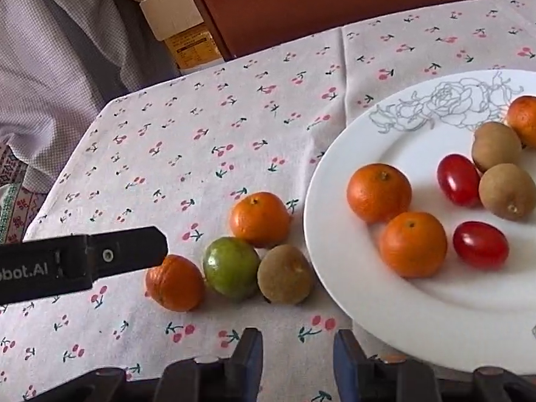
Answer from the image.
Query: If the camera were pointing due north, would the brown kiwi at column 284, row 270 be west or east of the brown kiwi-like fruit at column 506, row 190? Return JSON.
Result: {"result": "west"}
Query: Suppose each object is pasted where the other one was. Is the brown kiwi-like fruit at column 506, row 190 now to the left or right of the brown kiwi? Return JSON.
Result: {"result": "left"}
